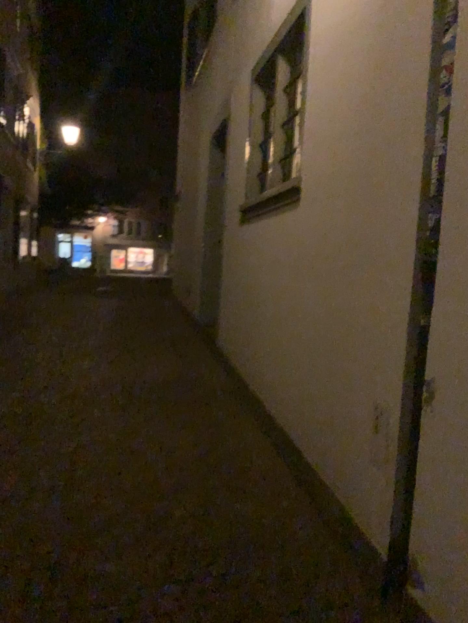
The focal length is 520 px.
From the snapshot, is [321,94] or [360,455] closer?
[360,455]

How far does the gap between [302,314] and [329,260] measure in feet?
1.57

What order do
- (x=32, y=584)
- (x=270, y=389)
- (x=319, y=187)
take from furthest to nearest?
1. (x=270, y=389)
2. (x=319, y=187)
3. (x=32, y=584)

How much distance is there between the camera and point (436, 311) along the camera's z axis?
1.84 metres

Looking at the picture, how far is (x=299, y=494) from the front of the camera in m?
3.14

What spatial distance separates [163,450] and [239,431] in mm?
680

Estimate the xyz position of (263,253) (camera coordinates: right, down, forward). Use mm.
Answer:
(250, -427, 4324)

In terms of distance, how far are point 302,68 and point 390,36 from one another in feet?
4.14

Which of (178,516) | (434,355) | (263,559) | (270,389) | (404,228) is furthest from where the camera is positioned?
(270,389)

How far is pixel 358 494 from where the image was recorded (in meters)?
2.40

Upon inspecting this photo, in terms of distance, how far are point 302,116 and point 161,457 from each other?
247 centimetres

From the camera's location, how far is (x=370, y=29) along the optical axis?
2.48 metres

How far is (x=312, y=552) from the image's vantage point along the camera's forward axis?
8.48 feet

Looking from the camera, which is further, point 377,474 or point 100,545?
point 100,545

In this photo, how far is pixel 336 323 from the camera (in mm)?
2740

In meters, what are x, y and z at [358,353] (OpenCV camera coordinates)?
(0.59, 0.23, 2.48)

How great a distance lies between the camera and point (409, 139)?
2.11 meters

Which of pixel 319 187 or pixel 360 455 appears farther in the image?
pixel 319 187

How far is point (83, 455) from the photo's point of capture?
3592mm

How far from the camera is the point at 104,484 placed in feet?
10.5

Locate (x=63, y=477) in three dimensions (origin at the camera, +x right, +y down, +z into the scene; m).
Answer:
(-1.06, 1.08, 3.28)

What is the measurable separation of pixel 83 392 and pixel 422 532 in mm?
3654

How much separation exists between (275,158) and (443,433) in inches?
118
